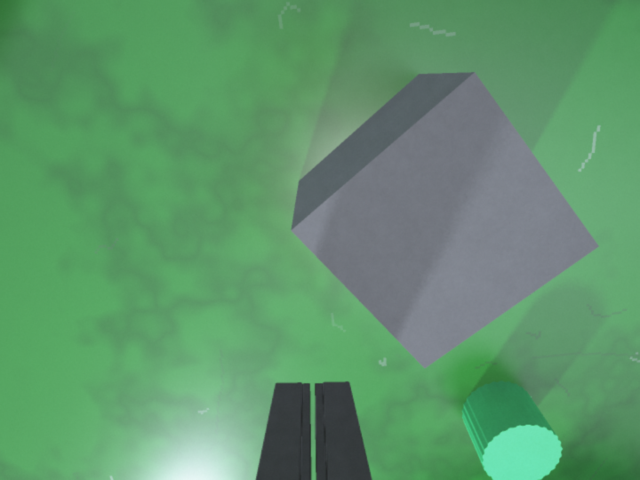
How far into the scene is the surface at column 28, row 377, counting from the camera (centimeters)? Number only. Answer: 13.7
Which of the two, the surface at column 196, row 436 or the cap at column 510, row 433, is further from the camera? Answer: surface at column 196, row 436
Camera-to-surface at column 17, row 256 range (centimeters)? Number only. Answer: 12.3
How far is the block at column 437, row 215 from me, looking through this camera (centimeters)? Number only. Answer: 7.8
Need depth of the surface at column 21, row 244 from the camera. (in centimeters) Number only. Answer: 12.1
At what distance from the camera does the surface at column 2, row 221 appear (centimeters)? Number only. Answer: 11.9
